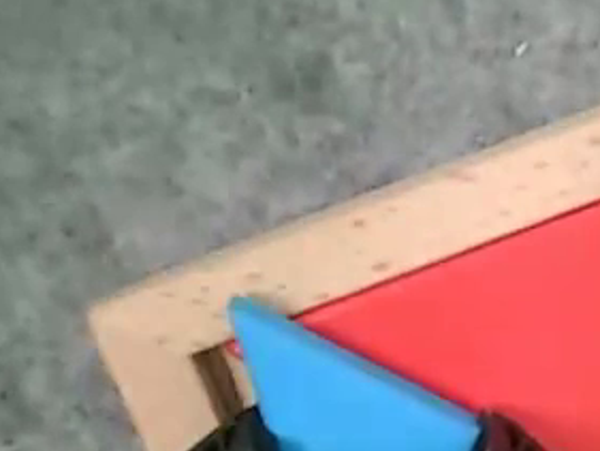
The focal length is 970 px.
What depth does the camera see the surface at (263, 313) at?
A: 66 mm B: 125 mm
B
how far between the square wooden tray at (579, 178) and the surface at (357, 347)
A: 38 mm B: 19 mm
A
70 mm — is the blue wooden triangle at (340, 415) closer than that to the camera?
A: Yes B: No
B
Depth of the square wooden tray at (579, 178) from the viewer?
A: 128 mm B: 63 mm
A
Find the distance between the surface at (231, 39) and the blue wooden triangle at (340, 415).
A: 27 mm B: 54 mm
B
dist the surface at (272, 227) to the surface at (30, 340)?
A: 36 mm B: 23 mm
A
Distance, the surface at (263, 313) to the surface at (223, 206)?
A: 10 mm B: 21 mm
B
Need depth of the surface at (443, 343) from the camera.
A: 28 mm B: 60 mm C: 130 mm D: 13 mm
C
